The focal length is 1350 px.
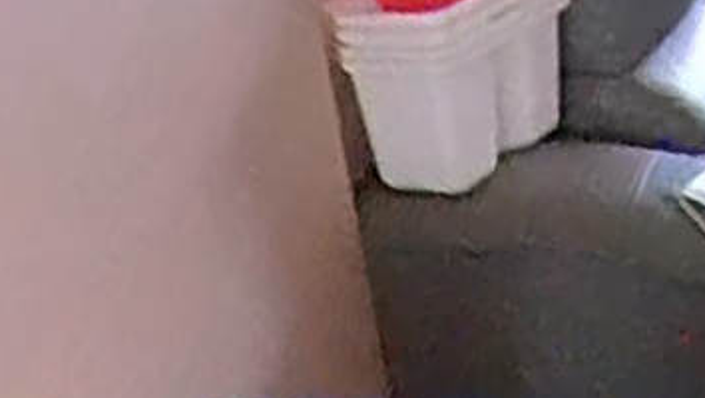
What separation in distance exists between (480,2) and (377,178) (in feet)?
0.687

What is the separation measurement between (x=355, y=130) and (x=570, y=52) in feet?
0.800

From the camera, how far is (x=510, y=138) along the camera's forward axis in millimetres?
1197

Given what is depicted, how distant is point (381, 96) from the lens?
3.743 ft

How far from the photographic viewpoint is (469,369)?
1.269m

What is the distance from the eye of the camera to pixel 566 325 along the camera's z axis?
47.80 inches

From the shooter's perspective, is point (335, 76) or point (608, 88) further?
point (608, 88)

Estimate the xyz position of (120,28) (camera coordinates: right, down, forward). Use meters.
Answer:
(-0.196, -0.144, 1.161)

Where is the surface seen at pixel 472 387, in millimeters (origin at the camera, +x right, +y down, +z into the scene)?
(115, 180, 1280)

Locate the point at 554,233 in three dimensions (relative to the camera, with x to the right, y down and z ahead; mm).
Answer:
(183, 31, 1215)

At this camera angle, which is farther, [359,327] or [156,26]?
[359,327]

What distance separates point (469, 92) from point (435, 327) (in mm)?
242

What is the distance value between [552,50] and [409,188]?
0.187m

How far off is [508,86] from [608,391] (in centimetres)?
30.8

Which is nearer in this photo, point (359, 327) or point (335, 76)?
point (335, 76)

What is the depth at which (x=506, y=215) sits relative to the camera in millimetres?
1211

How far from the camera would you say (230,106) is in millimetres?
1186

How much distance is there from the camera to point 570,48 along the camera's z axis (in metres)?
1.284

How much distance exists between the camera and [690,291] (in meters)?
1.118

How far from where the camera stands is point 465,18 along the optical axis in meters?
1.064

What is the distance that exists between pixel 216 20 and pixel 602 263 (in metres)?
0.393
